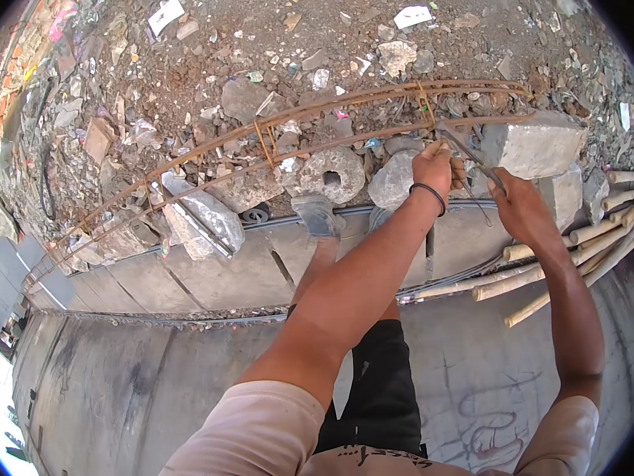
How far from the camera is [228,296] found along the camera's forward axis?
119.1 centimetres

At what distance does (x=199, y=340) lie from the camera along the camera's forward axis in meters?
1.430

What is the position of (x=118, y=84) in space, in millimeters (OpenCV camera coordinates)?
(-529, -427, 390)

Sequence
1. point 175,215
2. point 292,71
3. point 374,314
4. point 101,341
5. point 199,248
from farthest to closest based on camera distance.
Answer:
point 101,341 → point 199,248 → point 175,215 → point 292,71 → point 374,314

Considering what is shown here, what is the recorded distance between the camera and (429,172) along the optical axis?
1.038 ft

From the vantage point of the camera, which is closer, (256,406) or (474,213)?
(256,406)

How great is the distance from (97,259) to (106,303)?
3.364 ft

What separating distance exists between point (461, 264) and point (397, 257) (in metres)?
0.894

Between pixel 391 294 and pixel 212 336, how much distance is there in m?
1.515

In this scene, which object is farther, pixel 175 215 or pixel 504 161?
pixel 175 215

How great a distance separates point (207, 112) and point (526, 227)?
2.025ft

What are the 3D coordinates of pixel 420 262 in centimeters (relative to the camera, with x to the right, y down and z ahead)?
(41.0, 9.4, 90.5)

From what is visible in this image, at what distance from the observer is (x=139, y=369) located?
4.315 ft

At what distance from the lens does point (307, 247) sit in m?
0.916

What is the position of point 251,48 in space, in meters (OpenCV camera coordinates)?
(-0.119, -0.364, 0.349)

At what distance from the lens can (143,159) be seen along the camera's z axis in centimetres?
56.9

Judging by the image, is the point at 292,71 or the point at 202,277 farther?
the point at 202,277

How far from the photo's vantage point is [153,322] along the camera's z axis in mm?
1555

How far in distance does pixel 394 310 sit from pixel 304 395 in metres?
0.508

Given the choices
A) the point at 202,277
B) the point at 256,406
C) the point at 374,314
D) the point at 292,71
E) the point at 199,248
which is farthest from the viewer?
the point at 202,277

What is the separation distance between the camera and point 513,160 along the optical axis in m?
0.445

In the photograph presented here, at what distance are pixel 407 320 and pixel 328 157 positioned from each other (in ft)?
3.030

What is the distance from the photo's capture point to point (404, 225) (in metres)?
0.293
